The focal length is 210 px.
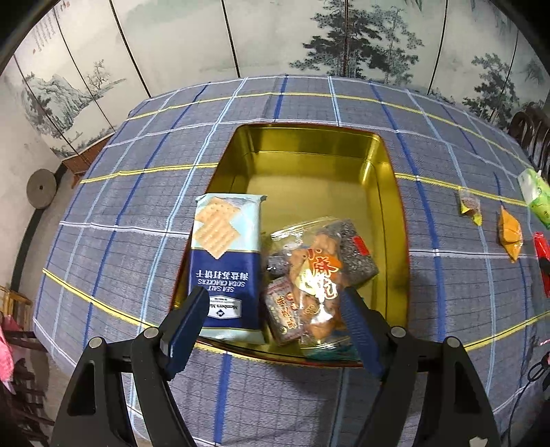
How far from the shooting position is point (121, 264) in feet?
0.705

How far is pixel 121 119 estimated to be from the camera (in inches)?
37.78

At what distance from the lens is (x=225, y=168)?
0.703 feet

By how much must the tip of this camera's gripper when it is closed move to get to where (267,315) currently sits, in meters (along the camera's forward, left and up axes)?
(0.026, 0.005, -0.029)

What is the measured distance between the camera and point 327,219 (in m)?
0.184

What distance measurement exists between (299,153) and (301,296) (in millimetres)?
193

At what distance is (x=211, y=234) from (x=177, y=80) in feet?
3.537

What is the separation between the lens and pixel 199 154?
0.950 feet

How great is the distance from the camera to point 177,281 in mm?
148

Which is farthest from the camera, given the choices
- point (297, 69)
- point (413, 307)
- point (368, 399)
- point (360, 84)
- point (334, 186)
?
point (297, 69)

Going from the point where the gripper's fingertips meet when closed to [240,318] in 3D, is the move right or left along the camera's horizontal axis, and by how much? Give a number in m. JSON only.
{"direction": "left", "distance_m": 0.024}

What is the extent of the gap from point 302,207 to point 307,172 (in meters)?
0.054

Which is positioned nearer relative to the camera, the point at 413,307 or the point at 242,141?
the point at 413,307

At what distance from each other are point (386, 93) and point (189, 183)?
461mm

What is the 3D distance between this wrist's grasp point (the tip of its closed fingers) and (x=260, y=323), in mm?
38

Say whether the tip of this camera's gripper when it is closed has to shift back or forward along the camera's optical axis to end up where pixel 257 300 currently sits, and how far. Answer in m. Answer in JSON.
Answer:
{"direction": "forward", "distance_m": 0.019}

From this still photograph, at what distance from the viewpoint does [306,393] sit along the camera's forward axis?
141 millimetres

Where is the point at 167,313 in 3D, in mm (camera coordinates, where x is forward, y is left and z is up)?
(183, 108, -80)

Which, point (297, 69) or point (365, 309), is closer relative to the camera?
point (365, 309)

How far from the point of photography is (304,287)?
14.1cm

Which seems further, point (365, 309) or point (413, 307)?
point (413, 307)

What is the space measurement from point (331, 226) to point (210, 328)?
5.10 inches

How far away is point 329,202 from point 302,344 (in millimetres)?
151

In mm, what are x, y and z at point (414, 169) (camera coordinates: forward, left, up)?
(240, -198, 91)

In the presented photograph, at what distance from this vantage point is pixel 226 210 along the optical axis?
0.534ft

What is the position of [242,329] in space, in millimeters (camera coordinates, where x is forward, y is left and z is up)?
(143, 23, -71)

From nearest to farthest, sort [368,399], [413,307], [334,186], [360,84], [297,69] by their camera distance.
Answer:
[368,399]
[413,307]
[334,186]
[360,84]
[297,69]
